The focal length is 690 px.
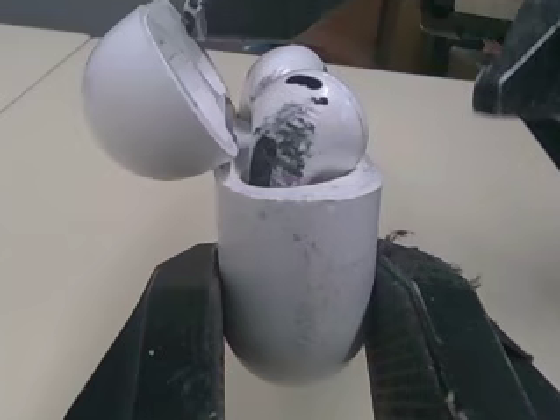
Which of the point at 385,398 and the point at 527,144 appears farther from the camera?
the point at 527,144

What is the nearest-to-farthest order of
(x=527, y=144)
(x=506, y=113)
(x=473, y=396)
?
1. (x=473, y=396)
2. (x=506, y=113)
3. (x=527, y=144)

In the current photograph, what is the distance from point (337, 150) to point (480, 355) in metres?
0.027

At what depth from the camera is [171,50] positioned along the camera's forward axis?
0.270ft

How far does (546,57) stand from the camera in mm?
92

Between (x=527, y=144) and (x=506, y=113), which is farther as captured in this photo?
(x=527, y=144)

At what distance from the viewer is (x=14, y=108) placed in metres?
0.472

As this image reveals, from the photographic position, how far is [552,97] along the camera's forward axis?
97 millimetres

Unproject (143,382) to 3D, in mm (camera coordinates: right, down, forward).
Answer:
(-13, 17, 66)

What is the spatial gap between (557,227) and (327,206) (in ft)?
1.249

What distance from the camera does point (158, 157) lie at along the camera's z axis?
0.273 feet

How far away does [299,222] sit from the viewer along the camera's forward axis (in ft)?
0.251

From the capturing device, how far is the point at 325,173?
79mm

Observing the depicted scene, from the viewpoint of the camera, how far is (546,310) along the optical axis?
13.35 inches

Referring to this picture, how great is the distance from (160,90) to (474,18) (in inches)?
3.65

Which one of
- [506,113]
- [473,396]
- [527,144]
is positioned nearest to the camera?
[473,396]

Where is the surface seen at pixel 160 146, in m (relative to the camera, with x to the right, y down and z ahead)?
(-0.014, -0.008, 0.082)

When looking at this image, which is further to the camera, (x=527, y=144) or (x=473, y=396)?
(x=527, y=144)

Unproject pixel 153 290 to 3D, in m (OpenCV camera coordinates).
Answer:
(-0.015, 0.009, 0.079)

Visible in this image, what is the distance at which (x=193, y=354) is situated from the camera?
0.226 ft
